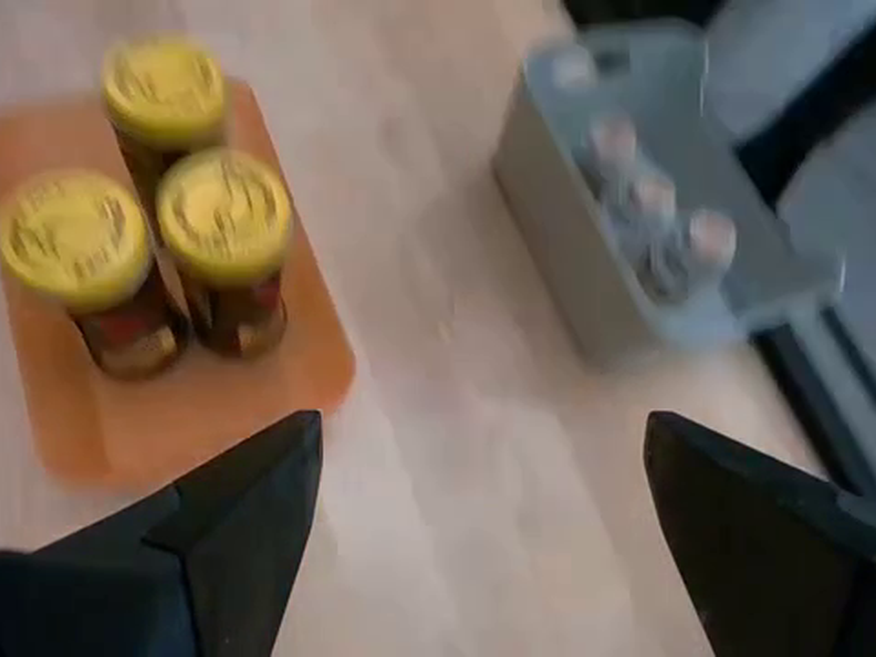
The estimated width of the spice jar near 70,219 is 4 centimetres.
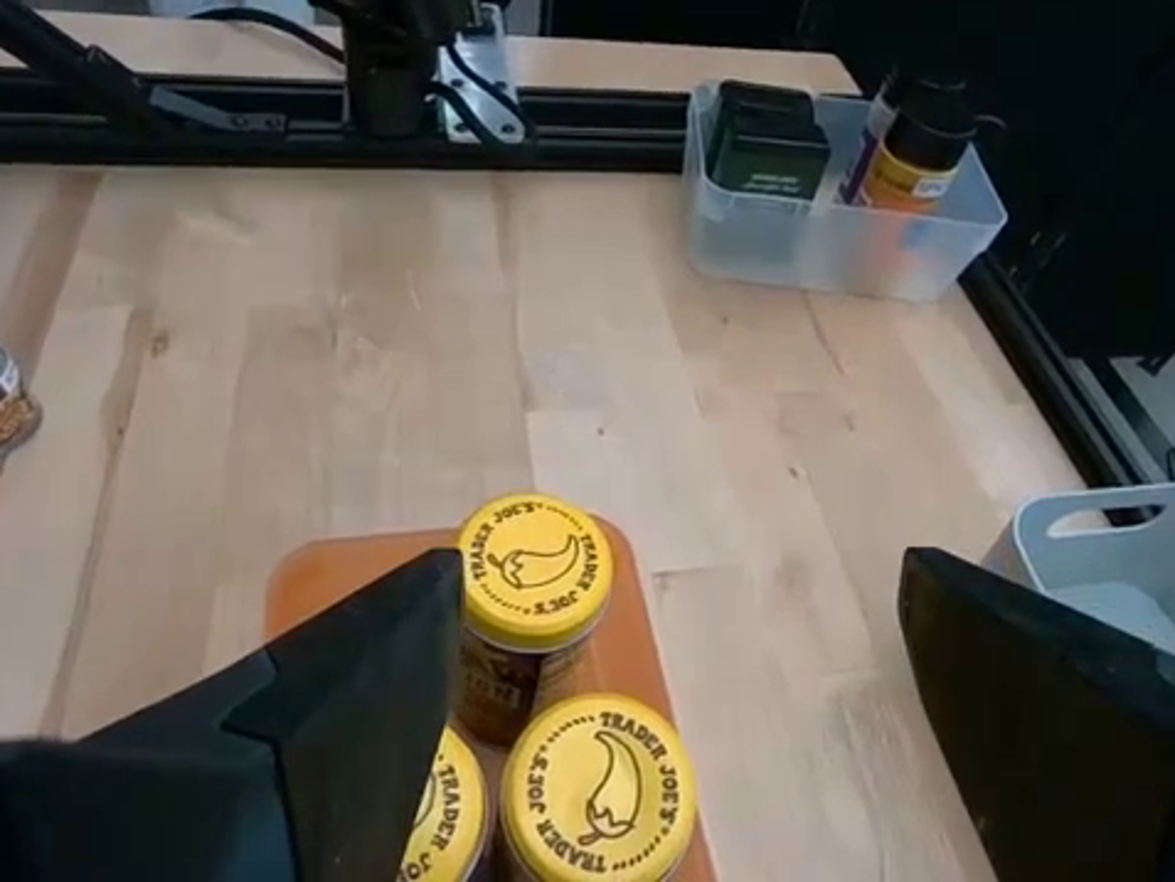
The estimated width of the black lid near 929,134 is 4 centimetres.
